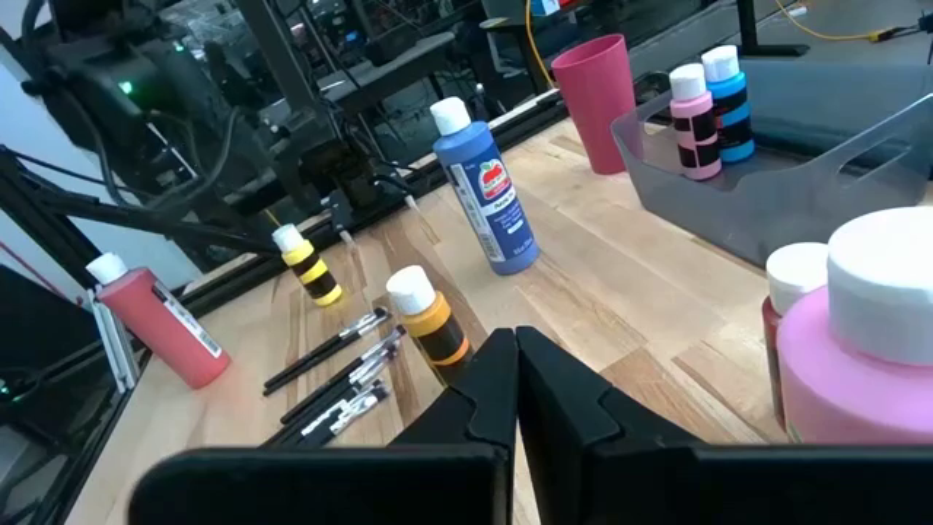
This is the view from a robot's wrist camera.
need to line the fingers up with the grey tray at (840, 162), which way, left or right?
Answer: From what I can see, right.
Does the robot need to move its hand up or down, as its camera sees things, to point at the blue bottle at (464, 146)?
Answer: Looks like up.
If I want the jaws centered on the red cup vertically in the wrist view, how far up or down do I go?
Answer: Looks like 74 millimetres up.
if the hand moves 900 millimetres straight ahead, does it still fall short of the red cup
Answer yes or no.
Answer: no
The blue bottle at (464, 146) is on the left or the right of the end effector?
Answer: Easy: left.
Estimate how far the red cup sits to the left or right of the gripper tips.
Answer: 100 millimetres right to line up with the red cup.
how far forward must the claw go to be level with the blue bottle at (464, 146)
Answer: About 298 millimetres.
